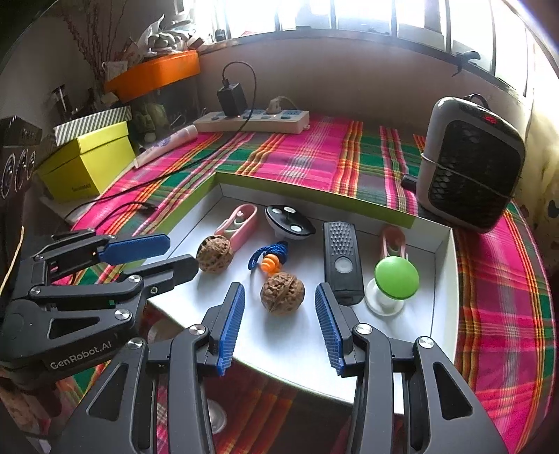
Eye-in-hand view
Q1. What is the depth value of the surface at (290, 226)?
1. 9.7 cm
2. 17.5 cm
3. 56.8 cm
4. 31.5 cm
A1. 2

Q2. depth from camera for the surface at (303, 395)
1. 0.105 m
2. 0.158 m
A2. 1

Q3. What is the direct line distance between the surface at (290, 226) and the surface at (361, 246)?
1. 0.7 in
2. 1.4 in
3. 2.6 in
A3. 3

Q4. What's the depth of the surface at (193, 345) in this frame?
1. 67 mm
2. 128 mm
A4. 1

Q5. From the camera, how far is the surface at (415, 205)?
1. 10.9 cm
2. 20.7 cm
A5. 2

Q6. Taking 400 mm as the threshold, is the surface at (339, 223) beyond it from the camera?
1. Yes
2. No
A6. 2

